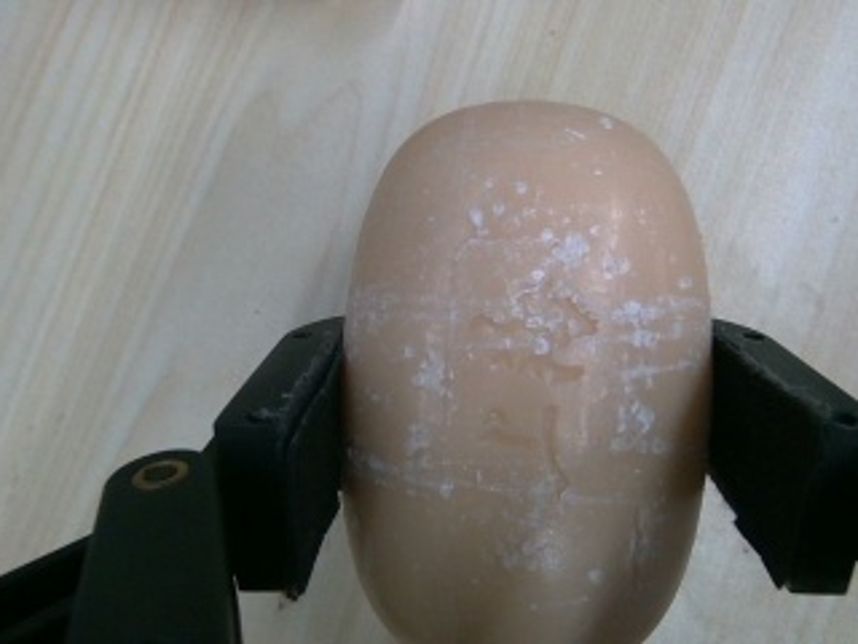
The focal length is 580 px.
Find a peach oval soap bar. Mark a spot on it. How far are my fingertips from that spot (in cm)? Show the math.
Where the fingertips would meet: pixel (519, 361), depth ≈ 11.4 cm
Peach oval soap bar: pixel (526, 385), depth ≈ 7.3 cm
Ahead = object depth − fingertip depth = 7.3 − 11.4 = -4.1 cm
Right of the fingertips ≈ -0.2 cm
Down from the fingertips ≈ 0.0 cm
Total distance = √(ahead² + right² + down²) = √((-4.1)² + (-0.2)² + 0.0²) = 4.1 cm
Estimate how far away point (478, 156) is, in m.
0.08
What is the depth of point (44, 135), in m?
0.15
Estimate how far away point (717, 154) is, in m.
0.15
